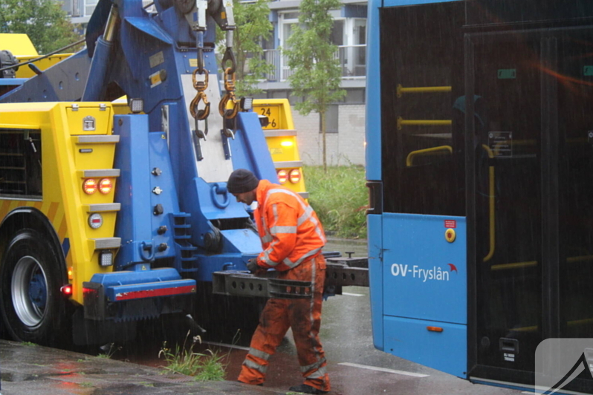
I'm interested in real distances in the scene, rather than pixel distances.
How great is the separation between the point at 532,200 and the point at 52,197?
15.1ft

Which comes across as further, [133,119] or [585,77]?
[133,119]

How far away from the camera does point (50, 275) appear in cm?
956

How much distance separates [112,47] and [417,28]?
4.39 m

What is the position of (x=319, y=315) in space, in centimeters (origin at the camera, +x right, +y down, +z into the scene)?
(18, 91, 821)

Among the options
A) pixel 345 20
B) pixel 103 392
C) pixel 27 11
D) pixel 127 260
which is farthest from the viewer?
pixel 345 20

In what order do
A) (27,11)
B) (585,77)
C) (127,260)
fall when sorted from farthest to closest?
1. (27,11)
2. (127,260)
3. (585,77)

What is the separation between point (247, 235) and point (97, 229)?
4.42 ft

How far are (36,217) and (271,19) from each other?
1317 inches

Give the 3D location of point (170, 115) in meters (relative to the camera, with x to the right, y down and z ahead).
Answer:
(-1.16, -0.76, 9.92)

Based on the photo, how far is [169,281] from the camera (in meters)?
9.31

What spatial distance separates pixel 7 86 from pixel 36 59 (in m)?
0.58

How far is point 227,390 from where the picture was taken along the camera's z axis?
7583 millimetres

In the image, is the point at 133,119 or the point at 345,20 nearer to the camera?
the point at 133,119

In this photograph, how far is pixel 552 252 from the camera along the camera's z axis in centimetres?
635

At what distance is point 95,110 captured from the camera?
9.37 m

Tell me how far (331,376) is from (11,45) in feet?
24.1

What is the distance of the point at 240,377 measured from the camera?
26.8 feet

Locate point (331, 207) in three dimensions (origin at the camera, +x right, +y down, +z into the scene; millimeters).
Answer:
(634, 184, 19614)

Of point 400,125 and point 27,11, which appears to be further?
point 27,11

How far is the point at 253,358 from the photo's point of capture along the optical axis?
8.15m

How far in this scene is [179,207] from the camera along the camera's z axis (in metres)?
9.77

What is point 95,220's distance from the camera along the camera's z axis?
9.25 metres
